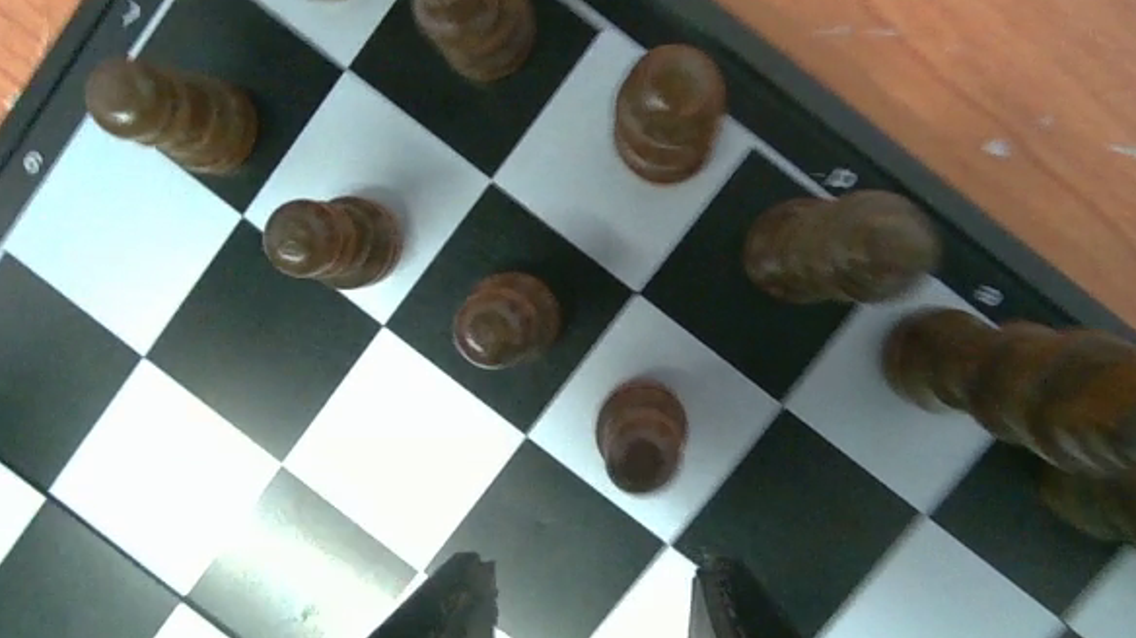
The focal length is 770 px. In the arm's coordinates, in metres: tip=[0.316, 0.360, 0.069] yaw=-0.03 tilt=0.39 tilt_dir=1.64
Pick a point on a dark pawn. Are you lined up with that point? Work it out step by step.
Dark pawn: pixel (199, 119)
Where the gripper would land: (611, 507)
Error right in the image ~ -0.064 m
Error up in the image ~ 0.064 m
Image right, in the arm's axes = (cos(yaw), sin(yaw)) = (cos(-0.03), sin(-0.03)) = (1.000, -0.030)
Image up, in the arm's axes = (-sin(yaw), cos(yaw)) = (0.030, 1.000)
Move = error right * image right + error up * image up = -0.064 * (1.000, -0.030) + 0.064 * (0.030, 1.000) = (-0.062, 0.066) m
New position = tip + move = (0.316, 0.360) + (-0.062, 0.066) = (0.254, 0.426) m
Length of the move = sqrt((-0.062)**2 + 0.066**2) = 0.091 m
Lined up (within 0.02 m)? 0.091 >= 0.02, so no
